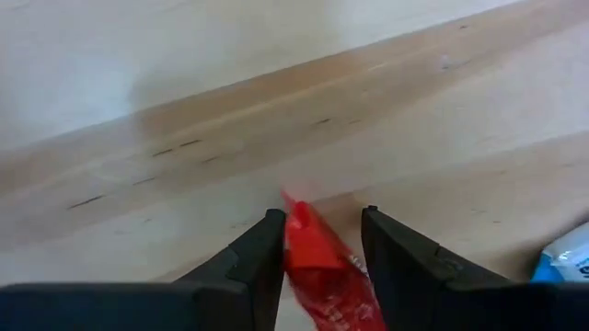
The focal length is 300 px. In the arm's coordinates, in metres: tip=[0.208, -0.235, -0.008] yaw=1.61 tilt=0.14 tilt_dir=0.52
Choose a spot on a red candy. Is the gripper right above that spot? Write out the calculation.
Red candy: pixel (321, 267)
Going straight down, the gripper lands at: (324, 220)
Error right in the picture ≈ -0.003 m
Error up in the picture ≈ -0.005 m
Picture right, in the arm's axes = (cos(yaw), sin(yaw)) = (cos(1.61), sin(1.61)) = (-0.039, 0.999)
Picture up, in the arm's axes = (-sin(yaw), cos(yaw)) = (-0.999, -0.039)
Move = error right · picture right + error up · picture up = -0.003 · (-0.039, 0.999) + (-0.005) · (-0.999, -0.039) = (0.005, -0.003) m
Goal = tip + move = (0.208, -0.235) + (0.005, -0.003) = (0.213, -0.238) m
Distance to move = √(0.005² + (-0.003)²) = 0.006 m
Lined up (within 0.02 m)? 0.006 < 0.02, so yes
